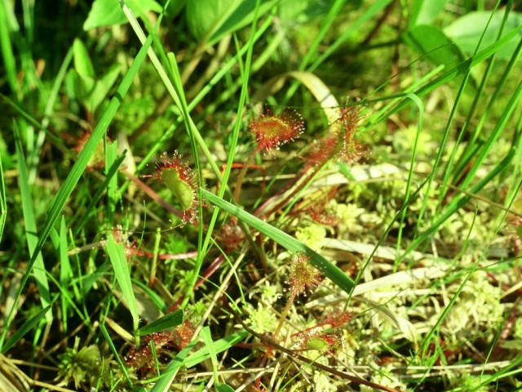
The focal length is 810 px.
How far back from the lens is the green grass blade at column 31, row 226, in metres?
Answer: about 0.164m
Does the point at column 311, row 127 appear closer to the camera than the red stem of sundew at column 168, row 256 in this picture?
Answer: nope
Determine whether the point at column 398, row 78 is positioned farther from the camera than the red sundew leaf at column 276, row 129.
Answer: yep
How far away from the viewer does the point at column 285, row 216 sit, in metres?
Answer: about 0.186m
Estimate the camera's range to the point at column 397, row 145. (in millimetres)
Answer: about 214mm
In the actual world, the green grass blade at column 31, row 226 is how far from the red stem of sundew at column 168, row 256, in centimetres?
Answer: about 3.0cm
